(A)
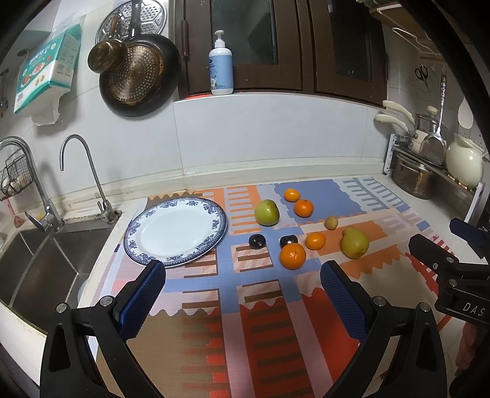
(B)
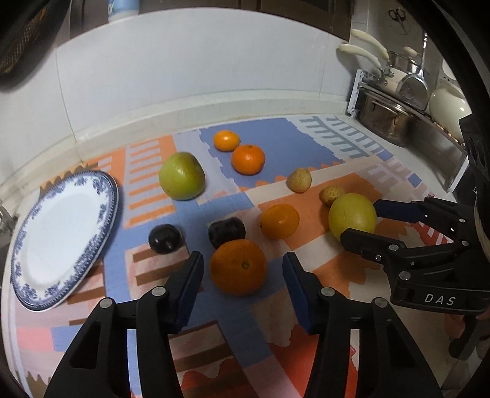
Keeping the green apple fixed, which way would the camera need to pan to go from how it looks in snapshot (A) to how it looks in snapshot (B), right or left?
right

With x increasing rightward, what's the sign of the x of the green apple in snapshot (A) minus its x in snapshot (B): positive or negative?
positive

